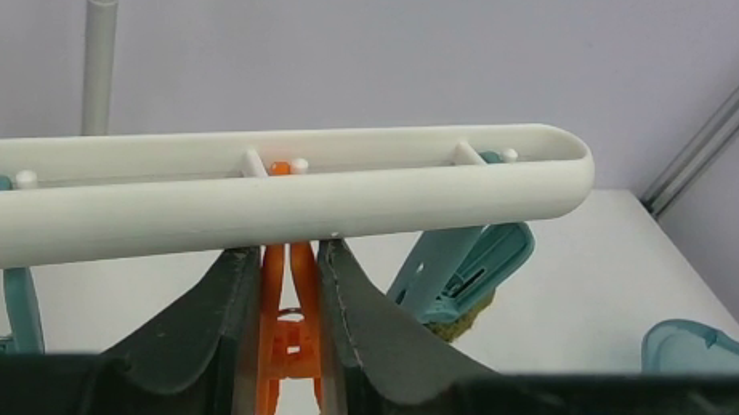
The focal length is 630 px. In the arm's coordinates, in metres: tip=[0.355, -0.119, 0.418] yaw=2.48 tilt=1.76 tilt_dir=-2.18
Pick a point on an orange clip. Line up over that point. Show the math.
Orange clip: pixel (287, 343)
Where the gripper would land: (287, 249)
Error right in the picture ≈ 0.003 m
Error up in the picture ≈ -0.017 m
Picture right, in the arm's axes = (cos(yaw), sin(yaw)) = (cos(2.48), sin(2.48)) = (-0.789, 0.614)
Picture up, in the arm's axes = (-sin(yaw), cos(yaw)) = (-0.614, -0.789)
Move = error right * picture right + error up * picture up = 0.003 * (-0.789, 0.614) + (-0.017) * (-0.614, -0.789) = (0.008, 0.015) m
Target = tip + move = (0.355, -0.119) + (0.008, 0.015) = (0.363, -0.104) m
Length of the move = sqrt(0.008^2 + 0.015^2) = 0.017 m
Already lined up (within 0.02 m)? 0.017 < 0.02, so yes
